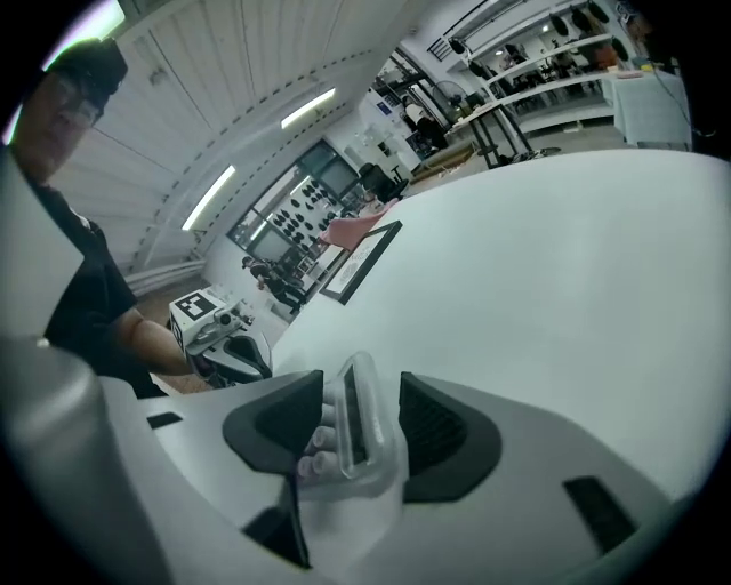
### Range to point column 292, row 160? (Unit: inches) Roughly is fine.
136

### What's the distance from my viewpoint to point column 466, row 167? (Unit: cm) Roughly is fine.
235

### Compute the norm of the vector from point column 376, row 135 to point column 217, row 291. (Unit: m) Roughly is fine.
5.12

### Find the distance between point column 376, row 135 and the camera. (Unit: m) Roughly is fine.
3.46

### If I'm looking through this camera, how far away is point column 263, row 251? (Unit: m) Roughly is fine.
3.77

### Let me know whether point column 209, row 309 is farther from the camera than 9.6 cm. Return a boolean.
true

